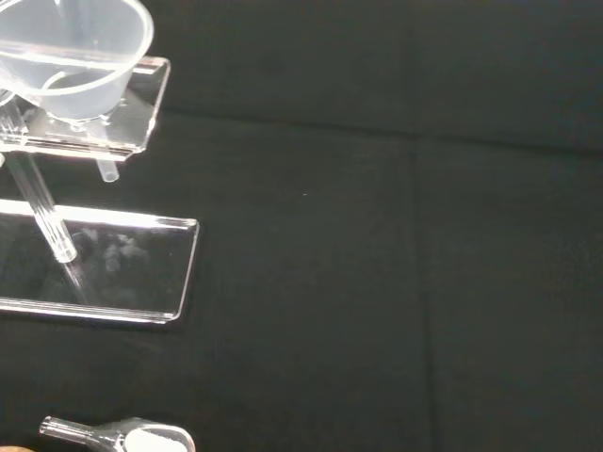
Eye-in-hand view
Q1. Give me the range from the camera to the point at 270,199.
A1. Roughly 528 millimeters from the viewpoint.

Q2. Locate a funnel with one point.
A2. 74,56

